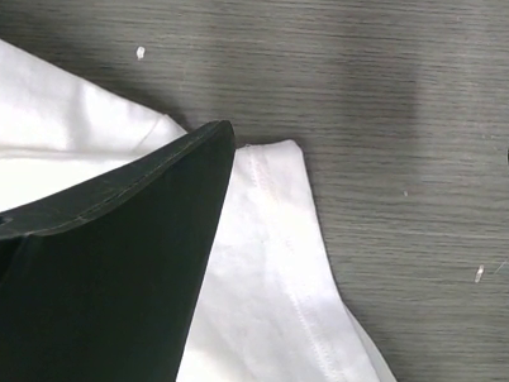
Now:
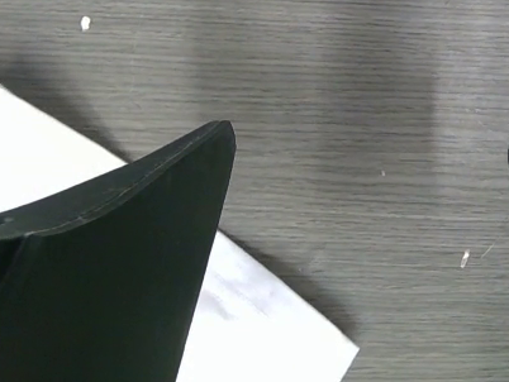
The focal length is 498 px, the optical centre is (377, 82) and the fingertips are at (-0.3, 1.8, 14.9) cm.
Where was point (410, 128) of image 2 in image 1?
[431, 152]
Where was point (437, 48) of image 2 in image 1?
[457, 80]
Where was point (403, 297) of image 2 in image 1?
[421, 309]
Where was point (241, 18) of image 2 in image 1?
[280, 50]
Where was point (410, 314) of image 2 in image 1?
[428, 325]
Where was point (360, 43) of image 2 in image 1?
[387, 74]
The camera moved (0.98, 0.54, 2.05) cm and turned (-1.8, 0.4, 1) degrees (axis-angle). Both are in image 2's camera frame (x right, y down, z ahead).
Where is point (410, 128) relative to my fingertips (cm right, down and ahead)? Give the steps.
In image 1: (431, 152)
Lens distortion: small
With the camera's turn undone = (431, 152) rotated by (1.8, -0.4, -1) degrees = (428, 135)
Disparity in x = 428 − 410 = 18 px
Pixels from centre = 428 − 377 = 51 px
Depth = (focal length × move right − pixels from centre × move ahead) / disparity = (498 × 0.98 − 51 × 2.05) / 18 = (488.04 − 104.55) / 18 = 383.49 / 18 = 21.3 cm
Right of the camera = (x − centre x) × depth / focal length = (410 − 377) × 21.3 / 498 = 1.4 cm
Down from the camera = (y − centre y) × depth / focal length = (128 − 82) × 21.3 / 498 = 2.0 cm
From the fingertips = (right, down, depth) − fingertips = (1.4, 2.0, 21.3) − (-0.3, 1.8, 14.9) = (1.7, 0.2, 6.4) cm
Between the fingers? no
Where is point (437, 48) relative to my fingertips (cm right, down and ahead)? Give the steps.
In image 1: (457, 80)
Lens distortion: small
With the camera's turn undone = (457, 80) rotated by (1.8, -0.4, -1) degrees = (453, 63)
Disparity in x = 453 − 437 = 16 px
Pixels from centre = 453 − 377 = 76 px
Depth = (focal length × move right − pixels from centre × move ahead) / disparity = (498 × 0.98 − 76 × 2.05) / 16 = (488.04 − 155.8) / 16 = 332.24 / 16 = 20.8 cm
Right of the camera = (x − centre x) × depth / focal length = (437 − 377) × 20.8 / 498 = 2.5 cm
Down from the camera = (y − centre y) × depth / focal length = (48 − 82) × 20.8 / 498 = -1.4 cm
From the fingertips = (right, down, depth) − fingertips = (2.5, -1.4, 20.8) − (-0.3, 1.8, 14.9) = (2.8, -3.2, 5.9) cm
Between the fingers? no
